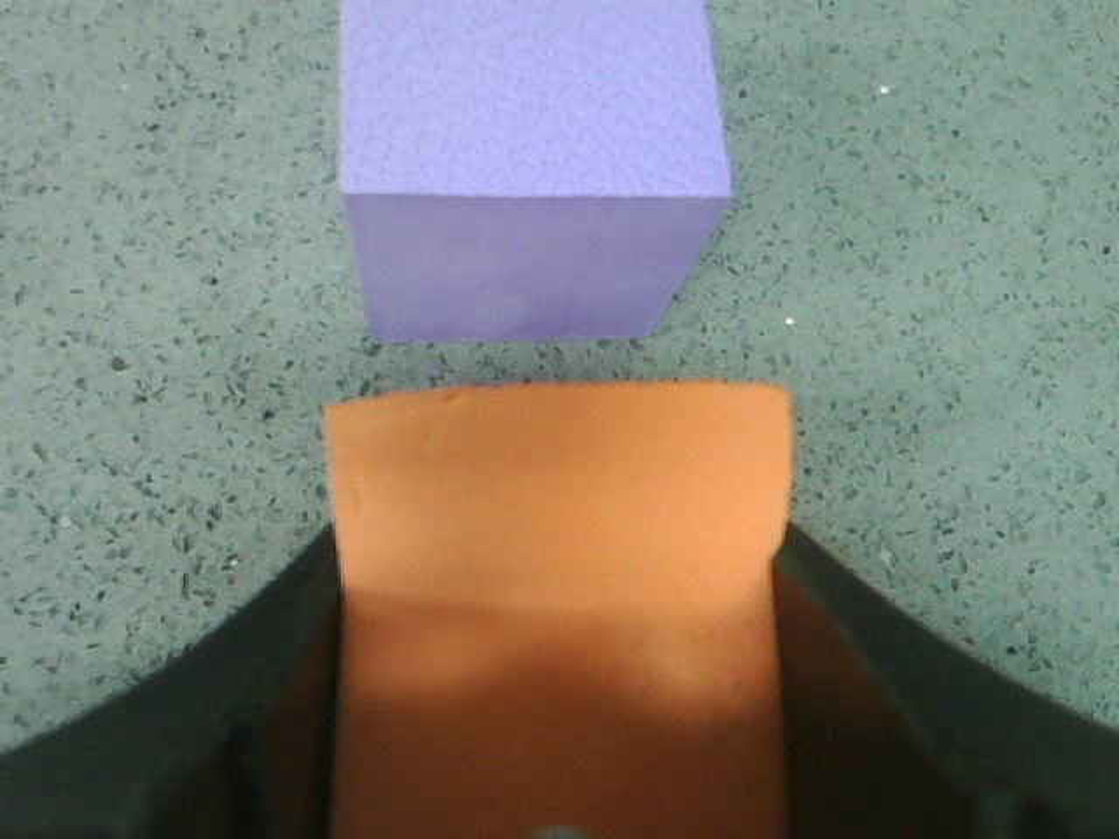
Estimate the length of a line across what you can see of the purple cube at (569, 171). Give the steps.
Actual size: about 5.7 cm
Endpoints: (341, 171), (729, 171)
Size in pixels = 729 - 341 = 388 px
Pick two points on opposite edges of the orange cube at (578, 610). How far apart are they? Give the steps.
Actual size: about 4.8 cm
Endpoints: (343, 610), (775, 610)
Size in pixels = 775 - 343 = 432 px
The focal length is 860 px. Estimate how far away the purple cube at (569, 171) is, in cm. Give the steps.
Depth = focal length * actual size / size in pixels = 860 * 5.7 / 388 = 12.6 cm
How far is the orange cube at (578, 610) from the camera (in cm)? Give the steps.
Depth = focal length * actual size / size in pixels = 860 * 4.8 / 432 = 9.6 cm
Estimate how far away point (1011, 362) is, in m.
0.196
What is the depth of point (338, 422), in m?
0.100
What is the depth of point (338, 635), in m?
0.094
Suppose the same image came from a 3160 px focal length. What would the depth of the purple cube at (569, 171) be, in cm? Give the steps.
Depth = focal length * actual size / size in pixels = 3160 * 5.7 / 388 = 46.4 cm
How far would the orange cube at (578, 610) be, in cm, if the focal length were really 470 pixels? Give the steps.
Depth = focal length * actual size / size in pixels = 470 * 4.8 / 432 = 5.2 cm
